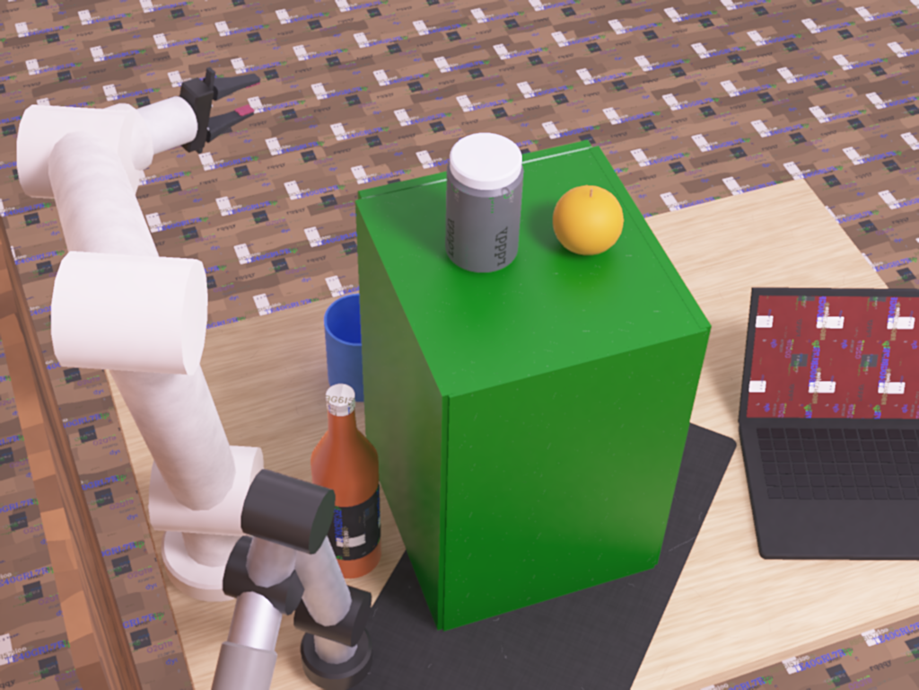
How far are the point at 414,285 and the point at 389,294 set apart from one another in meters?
0.036

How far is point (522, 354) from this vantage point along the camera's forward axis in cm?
140.1

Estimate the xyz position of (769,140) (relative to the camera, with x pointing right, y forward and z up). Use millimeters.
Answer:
(798, 3719, 525)

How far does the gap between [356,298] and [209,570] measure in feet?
1.347

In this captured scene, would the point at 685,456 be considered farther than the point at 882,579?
Yes

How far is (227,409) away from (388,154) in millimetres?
1848

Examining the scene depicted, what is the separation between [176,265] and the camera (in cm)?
123.3

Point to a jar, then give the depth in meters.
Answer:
(483, 202), 1.392 meters

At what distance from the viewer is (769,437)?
1.871m

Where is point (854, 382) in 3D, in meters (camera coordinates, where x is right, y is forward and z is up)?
(0.510, 1.865, -0.048)

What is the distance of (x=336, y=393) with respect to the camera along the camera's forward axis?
5.027 ft

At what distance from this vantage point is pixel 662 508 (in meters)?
1.652

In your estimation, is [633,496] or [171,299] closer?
[171,299]

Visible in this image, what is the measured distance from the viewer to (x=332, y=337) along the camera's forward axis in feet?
6.020

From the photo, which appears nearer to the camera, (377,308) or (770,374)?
(377,308)

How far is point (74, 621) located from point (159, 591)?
65.01 inches

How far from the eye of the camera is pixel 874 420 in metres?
1.887

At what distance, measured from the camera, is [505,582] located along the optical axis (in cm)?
165.3
